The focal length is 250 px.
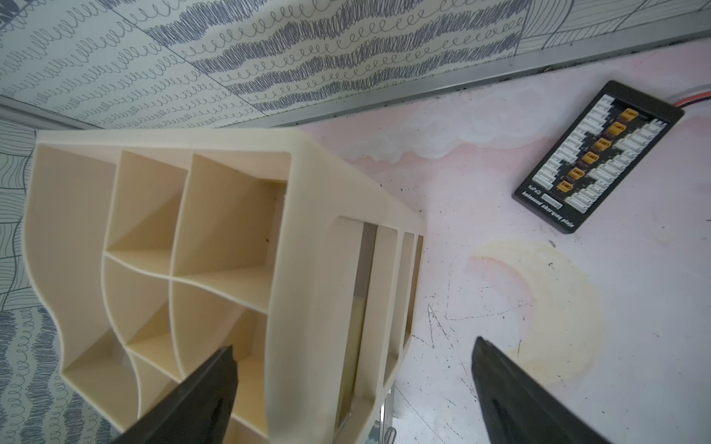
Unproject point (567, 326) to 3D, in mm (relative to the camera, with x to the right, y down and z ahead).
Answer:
(232, 110, 267)

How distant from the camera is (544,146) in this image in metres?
0.289

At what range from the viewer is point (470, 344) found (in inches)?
11.86

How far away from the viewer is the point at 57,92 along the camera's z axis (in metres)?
0.421

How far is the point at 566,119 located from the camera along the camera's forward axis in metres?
0.283

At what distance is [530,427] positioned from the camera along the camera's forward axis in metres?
0.066

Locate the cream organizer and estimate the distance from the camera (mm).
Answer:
(316, 216), 79 mm

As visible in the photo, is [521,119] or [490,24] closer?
[490,24]

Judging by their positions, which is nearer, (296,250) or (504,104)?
(296,250)

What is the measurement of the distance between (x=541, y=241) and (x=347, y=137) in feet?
0.936

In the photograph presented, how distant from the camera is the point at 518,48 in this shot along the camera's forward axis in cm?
31.3

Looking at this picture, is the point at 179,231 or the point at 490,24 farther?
the point at 490,24

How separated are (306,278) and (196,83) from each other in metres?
0.437

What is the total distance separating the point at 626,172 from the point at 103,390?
18.47 inches

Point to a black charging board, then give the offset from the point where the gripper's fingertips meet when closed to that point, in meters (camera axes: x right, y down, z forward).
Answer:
[596, 157], offset (0.250, -0.108, 0.159)

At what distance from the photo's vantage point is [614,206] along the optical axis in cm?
26.1

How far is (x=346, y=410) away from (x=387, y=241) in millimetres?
108

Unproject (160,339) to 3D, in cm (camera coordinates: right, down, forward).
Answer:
(-10.9, 6.5, 14.2)

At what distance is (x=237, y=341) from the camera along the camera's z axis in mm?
132
